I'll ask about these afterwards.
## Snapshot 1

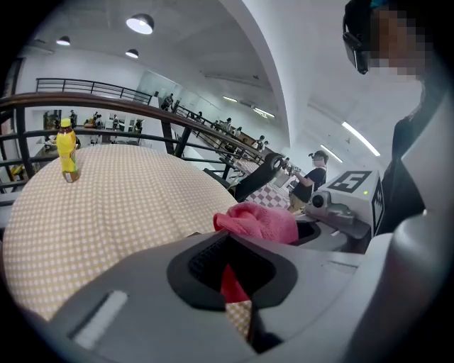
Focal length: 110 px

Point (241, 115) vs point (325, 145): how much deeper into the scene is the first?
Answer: about 1.57 m
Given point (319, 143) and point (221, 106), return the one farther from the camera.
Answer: point (221, 106)
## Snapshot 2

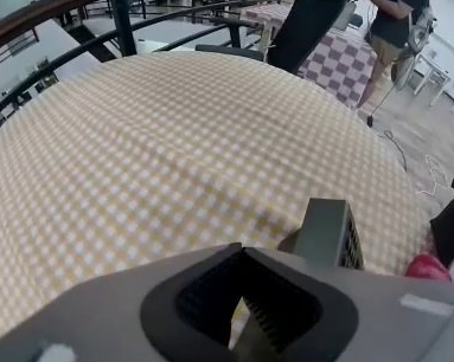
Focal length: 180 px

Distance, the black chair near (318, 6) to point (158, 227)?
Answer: about 0.95 m
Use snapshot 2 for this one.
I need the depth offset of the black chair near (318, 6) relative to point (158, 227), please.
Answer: about 0.27 m
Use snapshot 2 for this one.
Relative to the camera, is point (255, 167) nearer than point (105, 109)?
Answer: yes
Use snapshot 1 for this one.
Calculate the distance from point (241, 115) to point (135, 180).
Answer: about 7.33 m
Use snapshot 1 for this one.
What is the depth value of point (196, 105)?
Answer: about 6.09 m
